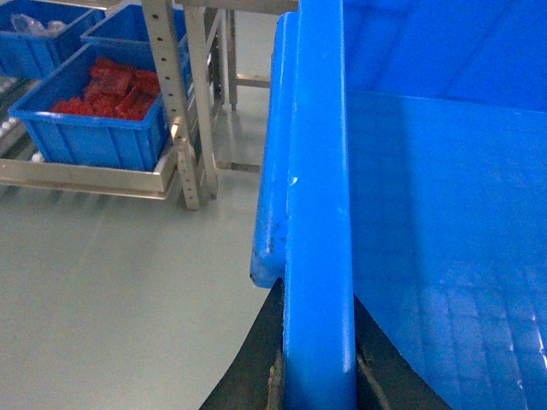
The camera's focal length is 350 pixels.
Along the optical axis, what's the offset from the surface at x=358, y=129 to the surface at x=155, y=40 (cm)?

around 52.5 centimetres

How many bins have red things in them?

There is one bin with red things in it.

Depth comparison between the surface at x=379, y=304 and the smaller blue box at x=93, y=128: which is farther?

the smaller blue box at x=93, y=128

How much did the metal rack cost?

I can't tell the metal rack's cost from the photo.

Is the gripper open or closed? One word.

Closed

